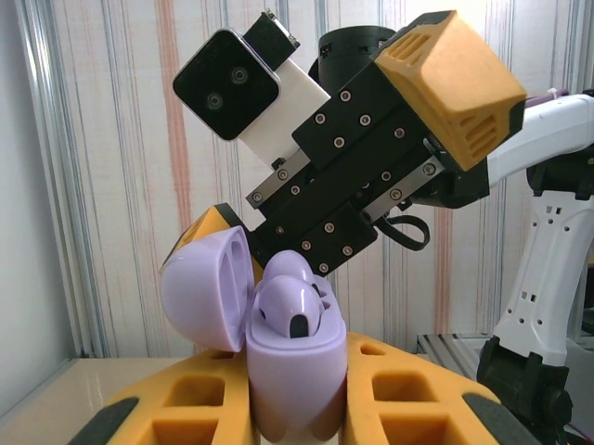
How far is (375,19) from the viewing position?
66.6 cm

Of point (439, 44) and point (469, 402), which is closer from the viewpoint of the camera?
point (469, 402)

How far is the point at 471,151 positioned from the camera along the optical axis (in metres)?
0.118

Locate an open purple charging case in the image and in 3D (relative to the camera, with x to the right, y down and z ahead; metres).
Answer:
(297, 380), at (0.001, 0.029, 0.064)

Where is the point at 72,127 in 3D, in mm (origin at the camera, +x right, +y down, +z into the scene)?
(-449, -189, 729)

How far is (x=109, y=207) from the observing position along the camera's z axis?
29.77 inches

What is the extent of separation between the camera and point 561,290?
39.7 cm

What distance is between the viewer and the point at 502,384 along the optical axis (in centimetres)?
41.7

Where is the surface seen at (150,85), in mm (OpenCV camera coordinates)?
(-282, -266, 711)

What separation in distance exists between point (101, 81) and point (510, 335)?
32.04 inches

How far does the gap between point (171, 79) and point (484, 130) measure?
0.715 meters

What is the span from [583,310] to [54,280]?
1117 millimetres

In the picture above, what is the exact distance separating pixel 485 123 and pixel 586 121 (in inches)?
14.19

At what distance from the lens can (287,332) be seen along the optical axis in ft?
0.220

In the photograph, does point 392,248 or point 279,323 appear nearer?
point 279,323

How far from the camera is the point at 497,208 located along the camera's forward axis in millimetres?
713

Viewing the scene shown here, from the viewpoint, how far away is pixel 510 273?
734mm

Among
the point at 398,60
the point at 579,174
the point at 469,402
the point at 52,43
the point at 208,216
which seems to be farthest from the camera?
the point at 52,43
